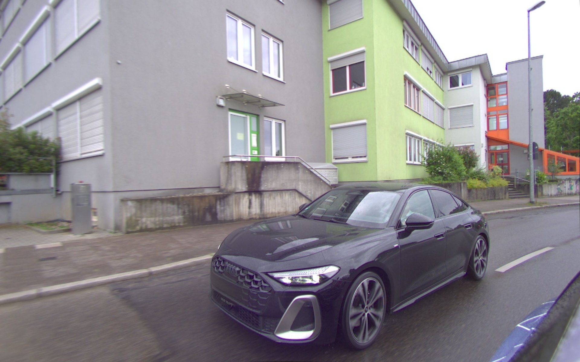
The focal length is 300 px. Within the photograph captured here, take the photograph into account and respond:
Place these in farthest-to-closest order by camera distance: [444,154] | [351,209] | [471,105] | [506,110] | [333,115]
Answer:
[506,110], [471,105], [444,154], [333,115], [351,209]

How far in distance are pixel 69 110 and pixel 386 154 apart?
12513mm

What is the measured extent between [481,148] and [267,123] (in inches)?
788

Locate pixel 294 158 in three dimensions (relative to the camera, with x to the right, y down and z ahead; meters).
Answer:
(0.36, -0.77, 12.93)

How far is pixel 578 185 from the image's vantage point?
75.7 feet

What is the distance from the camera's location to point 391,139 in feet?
49.0

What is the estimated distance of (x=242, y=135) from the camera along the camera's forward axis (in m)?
10.7

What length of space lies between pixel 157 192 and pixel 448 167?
49.5 ft

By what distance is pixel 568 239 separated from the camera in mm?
7243

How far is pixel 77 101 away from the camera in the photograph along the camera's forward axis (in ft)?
28.2

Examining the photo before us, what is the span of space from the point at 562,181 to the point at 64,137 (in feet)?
97.6

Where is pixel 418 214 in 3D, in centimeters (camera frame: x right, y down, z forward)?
(181, 48, 409)

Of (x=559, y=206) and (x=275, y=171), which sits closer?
(x=275, y=171)

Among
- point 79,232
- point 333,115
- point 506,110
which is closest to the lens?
point 79,232

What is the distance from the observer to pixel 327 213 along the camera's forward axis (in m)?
4.72

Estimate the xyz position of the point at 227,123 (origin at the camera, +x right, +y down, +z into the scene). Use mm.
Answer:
(-1942, -1726, 9991)

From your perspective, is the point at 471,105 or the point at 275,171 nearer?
the point at 275,171

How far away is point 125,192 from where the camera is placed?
7.42 m

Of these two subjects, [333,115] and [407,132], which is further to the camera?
[407,132]

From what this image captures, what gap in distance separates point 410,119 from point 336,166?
260 inches

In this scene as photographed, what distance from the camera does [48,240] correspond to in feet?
20.6

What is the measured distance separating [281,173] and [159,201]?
3.97 meters

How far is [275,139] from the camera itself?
12.1m
